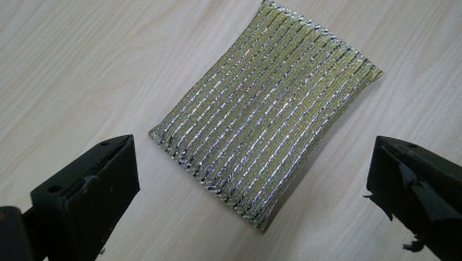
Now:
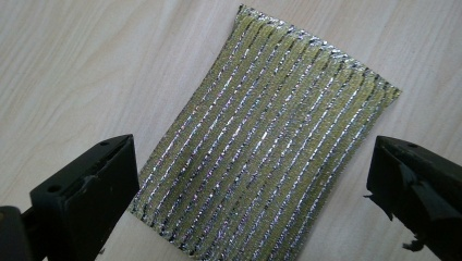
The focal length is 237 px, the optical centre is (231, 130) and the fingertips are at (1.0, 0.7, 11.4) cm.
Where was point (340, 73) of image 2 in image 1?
[336, 51]
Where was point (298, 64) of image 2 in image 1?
[303, 41]
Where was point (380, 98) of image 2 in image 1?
[366, 73]
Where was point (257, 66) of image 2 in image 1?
[272, 41]
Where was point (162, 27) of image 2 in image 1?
[201, 11]
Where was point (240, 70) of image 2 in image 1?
[258, 42]
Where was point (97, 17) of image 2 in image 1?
out of view
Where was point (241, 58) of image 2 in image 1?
[260, 34]
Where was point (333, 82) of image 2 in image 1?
[330, 56]
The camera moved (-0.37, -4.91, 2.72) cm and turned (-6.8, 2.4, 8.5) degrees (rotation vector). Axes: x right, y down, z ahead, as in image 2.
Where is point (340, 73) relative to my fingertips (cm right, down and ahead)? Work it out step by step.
Match in image 1: (336, 51)
Lens distortion: small
Corrected for the turn = (336, 51) rotated by (6.8, -2.4, -8.5) degrees = (314, 5)
Shift in y = 5 - 73 = -68 px
Pixels from centre = 5 - 130 = -125 px
Depth = (focal length * move down - pixels from centre * move ahead) / shift = (237 * (-4.91) - (-125) * 2.72) / (-68) = (-1163.67 - (-340)) / (-68) = -823.67 / (-68) = 12.1 cm
Right of the camera = (x - centre x) * depth / focal length = (340 - 231) * 12.1 / 237 = 5.6 cm
Down from the camera = (y - centre y) * depth / focal length = (73 - 130) * 12.1 / 237 = -2.9 cm
From the fingertips = (right, down, depth) - fingertips = (5.6, -2.9, 12.1) - (1.0, 0.7, 11.4) = (4.6, -3.6, 0.7) cm
If I closed now, would that point be between the fingertips? no
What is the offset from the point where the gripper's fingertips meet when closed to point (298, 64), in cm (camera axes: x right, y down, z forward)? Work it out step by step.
Match in image 1: (303, 41)
Lens distortion: small
Corrected for the turn = (303, 41) rotated by (6.8, -2.4, -8.5) degrees = (279, -1)
Shift in y = -1 - 64 = -65 px
Pixels from centre = -1 - 130 = -131 px
Depth = (focal length * move down - pixels from centre * move ahead) / shift = (237 * (-4.91) - (-131) * 2.72) / (-65) = (-1163.67 - (-356.32)) / (-65) = -807.35 / (-65) = 12.4 cm
Right of the camera = (x - centre x) * depth / focal length = (298 - 231) * 12.4 / 237 = 3.5 cm
Down from the camera = (y - centre y) * depth / focal length = (64 - 130) * 12.4 / 237 = -3.5 cm
From the fingertips = (right, down, depth) - fingertips = (3.5, -3.5, 12.4) - (1.0, 0.7, 11.4) = (2.5, -4.2, 1.0) cm
If I closed now, would that point be between the fingertips? no
